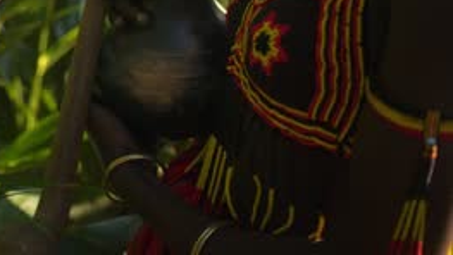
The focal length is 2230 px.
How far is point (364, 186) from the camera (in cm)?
211.6
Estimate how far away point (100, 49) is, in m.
2.447
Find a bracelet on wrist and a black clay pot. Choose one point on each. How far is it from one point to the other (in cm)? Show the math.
Bracelet on wrist: pixel (123, 162), depth ≈ 238.2 cm
Black clay pot: pixel (173, 35), depth ≈ 240.2 cm
Difference in the image plane ≈ 14.6 cm
Depth difference = 240.2 - 238.2 = 2.0 cm
Distance = √(difference in the image plane² + depth difference²) = √(14.6² + 2.0²) = 14.7 cm
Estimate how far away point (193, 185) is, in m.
2.418
